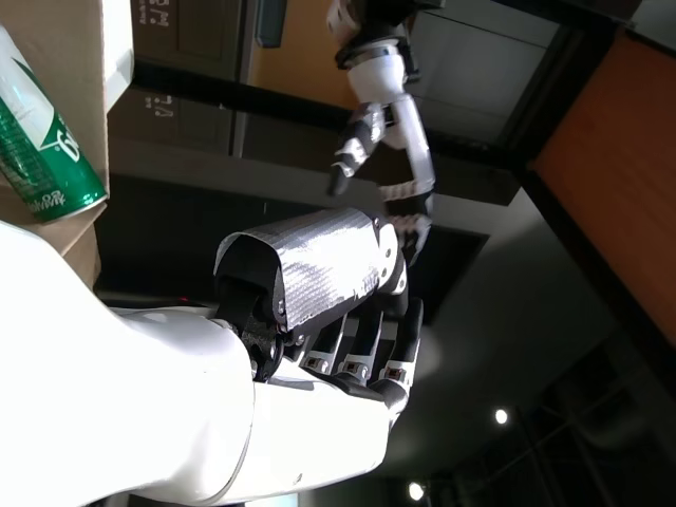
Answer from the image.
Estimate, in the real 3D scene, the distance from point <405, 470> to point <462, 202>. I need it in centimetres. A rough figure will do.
Point <405, 470> and point <462, 202> sit about 412 centimeters from each other.
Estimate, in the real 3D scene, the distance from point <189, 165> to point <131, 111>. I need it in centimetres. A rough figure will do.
Point <189, 165> and point <131, 111> sit about 38 centimeters from each other.
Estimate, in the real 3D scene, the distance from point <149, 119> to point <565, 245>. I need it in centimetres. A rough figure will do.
Point <149, 119> and point <565, 245> sit about 200 centimeters from each other.
